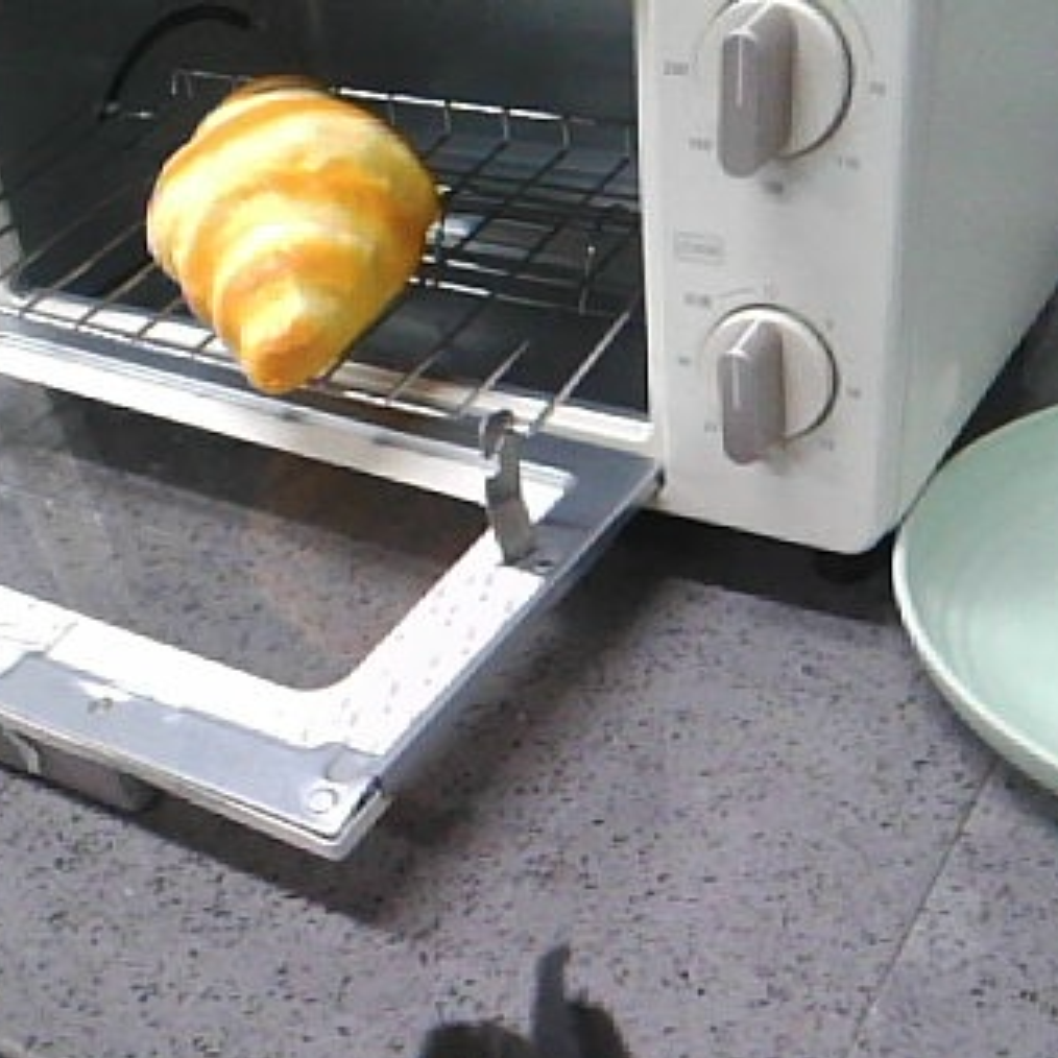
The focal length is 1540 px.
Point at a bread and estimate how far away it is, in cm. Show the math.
Pixel: (292, 211)
Opposite edges: (198, 313), (386, 125)
Apparent size = √((386 - 198)² + (313 - 125)²) = 266 px
Physical size ≈ 7.5 cm
Distance from the camera = focal length · physical size / apparent size = 1540 · 7.5 / 266 = 43.4 cm
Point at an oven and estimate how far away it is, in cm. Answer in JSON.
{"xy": [749, 236], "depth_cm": 37.2}
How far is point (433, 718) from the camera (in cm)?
36.5
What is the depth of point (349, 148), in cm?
42.7
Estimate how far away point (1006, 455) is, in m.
0.450
